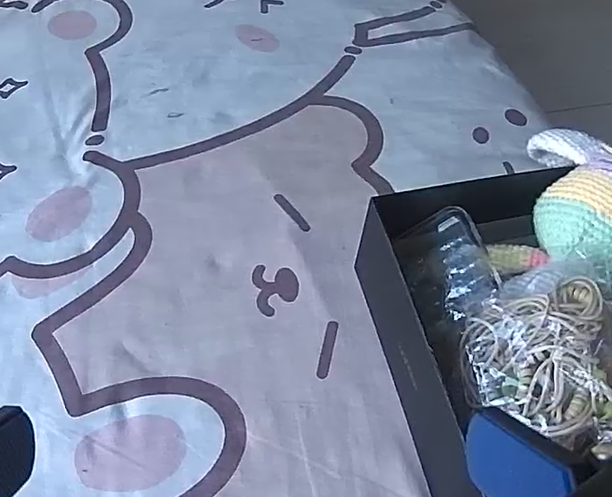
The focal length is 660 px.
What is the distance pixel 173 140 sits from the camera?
470 millimetres

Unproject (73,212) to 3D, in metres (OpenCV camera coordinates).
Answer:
(-0.157, -0.025, 0.429)

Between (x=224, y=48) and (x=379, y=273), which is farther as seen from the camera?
(x=224, y=48)

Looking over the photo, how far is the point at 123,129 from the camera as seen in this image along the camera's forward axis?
1.564ft

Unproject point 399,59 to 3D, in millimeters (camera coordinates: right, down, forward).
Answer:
(81, -160, 541)

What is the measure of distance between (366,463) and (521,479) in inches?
9.27

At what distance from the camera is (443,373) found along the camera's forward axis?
0.33 metres

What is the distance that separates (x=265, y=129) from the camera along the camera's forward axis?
48.2 centimetres

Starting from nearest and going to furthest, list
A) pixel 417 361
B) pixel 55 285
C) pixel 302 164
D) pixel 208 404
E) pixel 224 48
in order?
pixel 417 361 → pixel 208 404 → pixel 55 285 → pixel 302 164 → pixel 224 48

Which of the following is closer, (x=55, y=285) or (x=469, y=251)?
(x=469, y=251)

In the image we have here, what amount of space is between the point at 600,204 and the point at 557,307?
7.2 cm

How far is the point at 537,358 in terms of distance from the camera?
0.30m

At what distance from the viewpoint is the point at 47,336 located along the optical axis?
37.3 centimetres

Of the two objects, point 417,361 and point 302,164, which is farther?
point 302,164

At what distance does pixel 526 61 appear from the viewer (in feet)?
2.74

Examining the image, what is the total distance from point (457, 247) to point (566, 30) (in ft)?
2.25

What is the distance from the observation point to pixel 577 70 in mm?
833

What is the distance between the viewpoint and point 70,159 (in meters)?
0.46

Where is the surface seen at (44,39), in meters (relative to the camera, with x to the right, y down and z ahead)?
(-0.234, -0.191, 0.543)

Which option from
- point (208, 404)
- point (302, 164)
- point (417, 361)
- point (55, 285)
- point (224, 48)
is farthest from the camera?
point (224, 48)

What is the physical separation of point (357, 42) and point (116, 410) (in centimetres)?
36.8

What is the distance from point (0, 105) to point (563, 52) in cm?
73.1

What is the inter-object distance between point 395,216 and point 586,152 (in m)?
0.13
